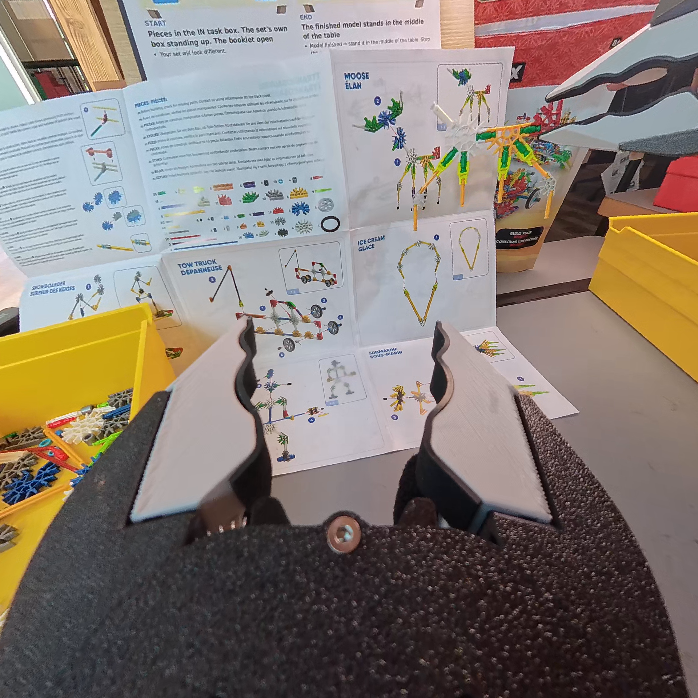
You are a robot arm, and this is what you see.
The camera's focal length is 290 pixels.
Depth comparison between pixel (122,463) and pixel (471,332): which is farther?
pixel (471,332)

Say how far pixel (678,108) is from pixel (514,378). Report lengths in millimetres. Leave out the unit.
239

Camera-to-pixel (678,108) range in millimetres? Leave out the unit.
203

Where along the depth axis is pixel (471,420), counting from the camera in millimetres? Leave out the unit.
80

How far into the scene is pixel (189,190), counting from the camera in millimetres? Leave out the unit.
276

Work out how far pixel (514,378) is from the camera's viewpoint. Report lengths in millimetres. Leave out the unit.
326

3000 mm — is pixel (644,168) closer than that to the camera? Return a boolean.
True

